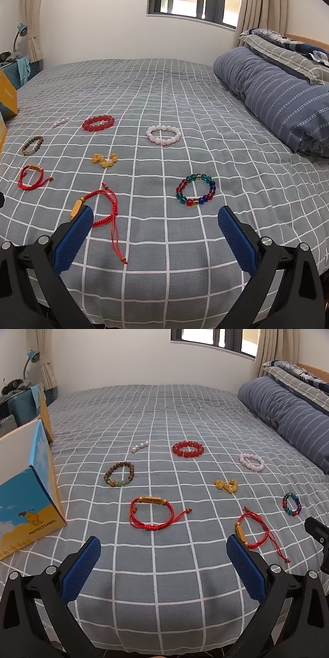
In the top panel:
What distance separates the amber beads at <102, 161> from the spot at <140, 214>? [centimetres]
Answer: 12.0 cm
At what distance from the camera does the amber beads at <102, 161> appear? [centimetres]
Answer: 25.9 cm
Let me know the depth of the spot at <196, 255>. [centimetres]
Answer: 16.3 cm
